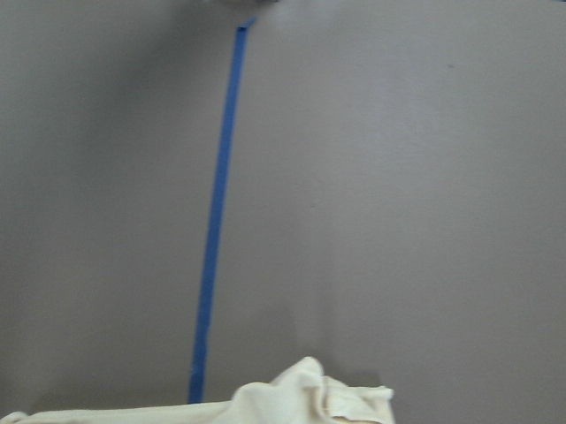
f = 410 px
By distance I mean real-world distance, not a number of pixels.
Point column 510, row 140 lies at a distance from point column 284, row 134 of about 18.3 centimetres.
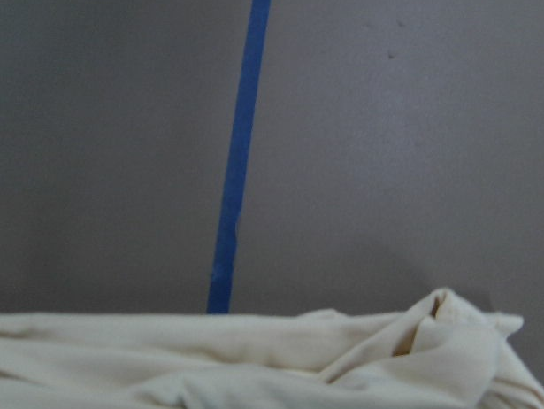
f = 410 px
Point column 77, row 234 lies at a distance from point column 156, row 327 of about 5.8 centimetres.
